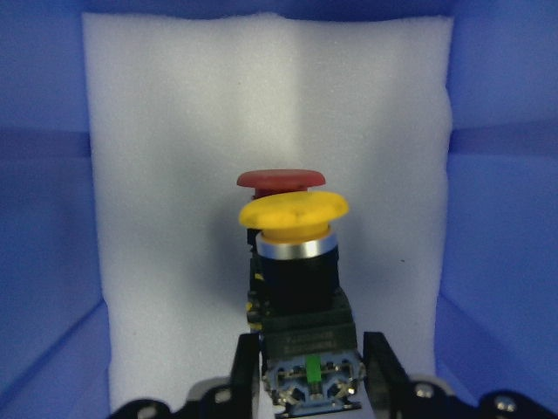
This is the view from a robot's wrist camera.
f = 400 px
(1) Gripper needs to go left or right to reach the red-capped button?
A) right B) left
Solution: B
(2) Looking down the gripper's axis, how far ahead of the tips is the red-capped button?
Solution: 0.017 m
